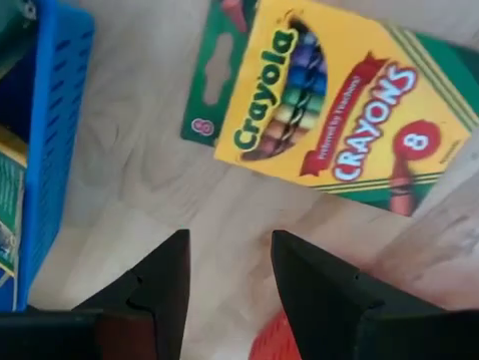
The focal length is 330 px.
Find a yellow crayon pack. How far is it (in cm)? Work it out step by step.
Position in the image: (363, 98)
Edge pixels: (239, 72), (466, 140)
Size in pixels = √((466 − 239)² + (140 − 72)²) = 237 px
Actual size ≈ 9.4 cm
Depth = focal length × actual size / size in pixels = 330 × 9.4 / 237 = 13.1 cm
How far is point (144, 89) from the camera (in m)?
0.15
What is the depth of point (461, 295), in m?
0.18
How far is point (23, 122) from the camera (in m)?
0.15
